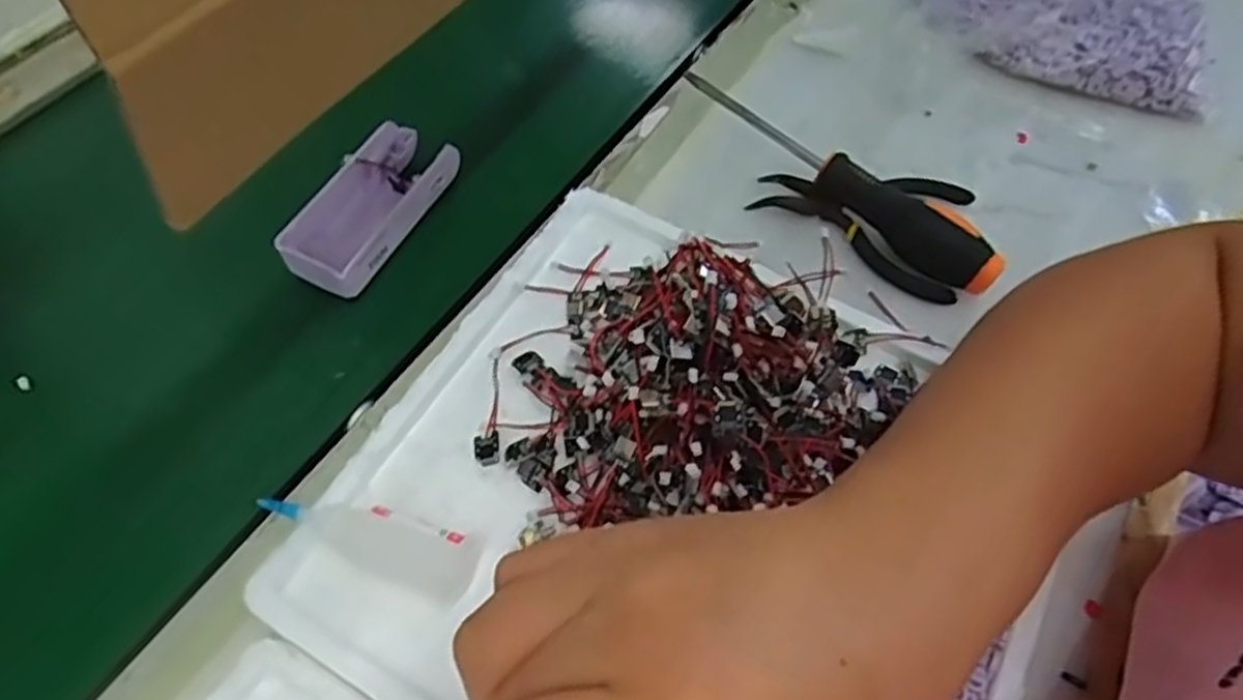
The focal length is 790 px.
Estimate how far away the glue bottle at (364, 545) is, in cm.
31.5
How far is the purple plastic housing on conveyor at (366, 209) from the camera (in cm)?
43.0
